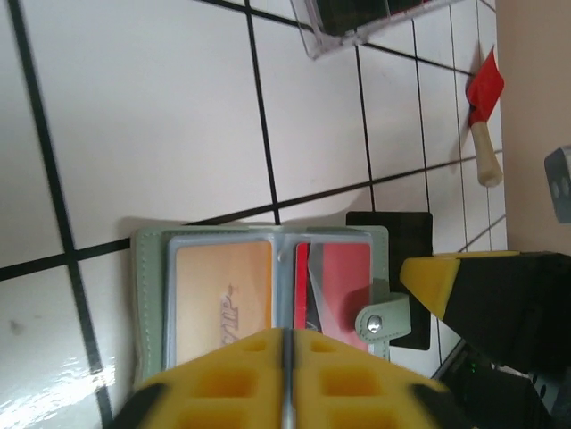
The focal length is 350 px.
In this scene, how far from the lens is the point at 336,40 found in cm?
20.8

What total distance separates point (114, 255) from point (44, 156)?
41 mm

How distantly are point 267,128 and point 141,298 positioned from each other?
0.339ft

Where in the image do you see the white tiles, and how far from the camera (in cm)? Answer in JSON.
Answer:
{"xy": [152, 116], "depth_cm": 14.1}

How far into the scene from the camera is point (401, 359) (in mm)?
296

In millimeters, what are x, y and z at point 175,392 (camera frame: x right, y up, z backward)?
(-19, -31, -61)

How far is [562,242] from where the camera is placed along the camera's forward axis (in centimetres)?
55.2

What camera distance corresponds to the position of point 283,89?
7.64 inches

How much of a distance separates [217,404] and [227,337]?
10.2cm

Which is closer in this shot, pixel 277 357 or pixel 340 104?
pixel 277 357

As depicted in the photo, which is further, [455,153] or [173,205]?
[455,153]

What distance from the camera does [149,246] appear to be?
138 millimetres

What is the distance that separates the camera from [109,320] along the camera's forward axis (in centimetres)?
12.9

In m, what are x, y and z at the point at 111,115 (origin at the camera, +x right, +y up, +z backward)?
(-0.064, 0.037, -0.130)

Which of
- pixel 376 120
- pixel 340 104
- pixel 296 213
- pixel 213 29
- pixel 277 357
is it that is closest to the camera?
pixel 277 357

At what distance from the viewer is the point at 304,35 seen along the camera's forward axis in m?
0.205

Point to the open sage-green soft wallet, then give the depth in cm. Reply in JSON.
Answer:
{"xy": [148, 313], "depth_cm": 13.7}

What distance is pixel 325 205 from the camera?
22.1 cm

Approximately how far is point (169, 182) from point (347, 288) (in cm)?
11.2
